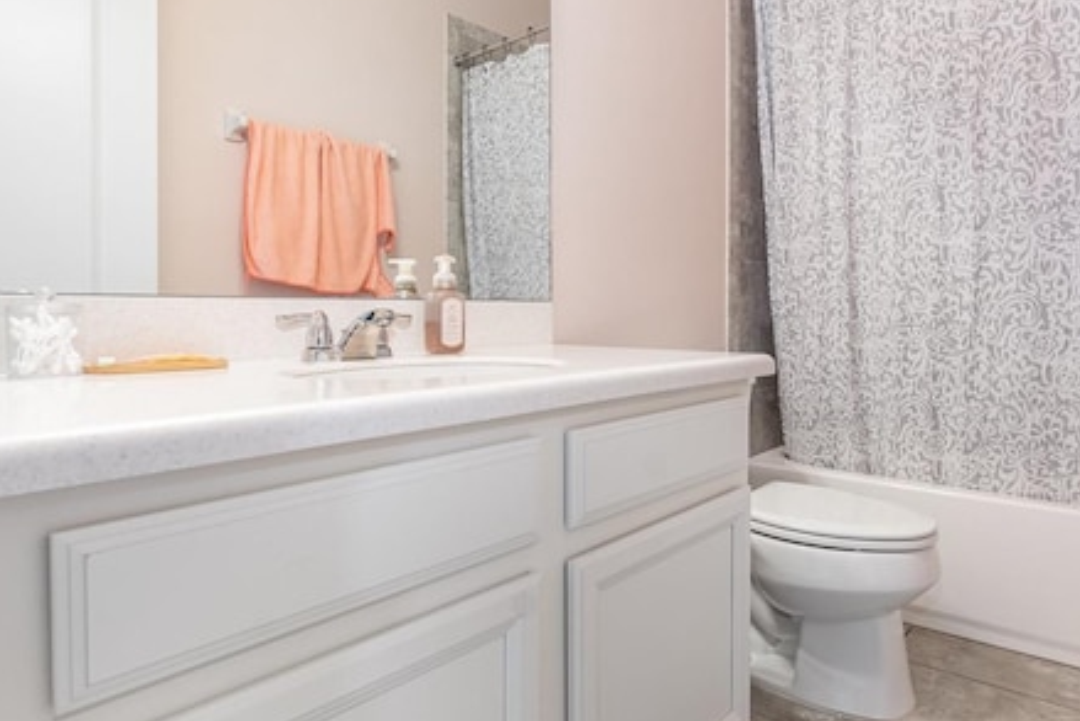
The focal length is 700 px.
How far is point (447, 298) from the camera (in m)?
1.337
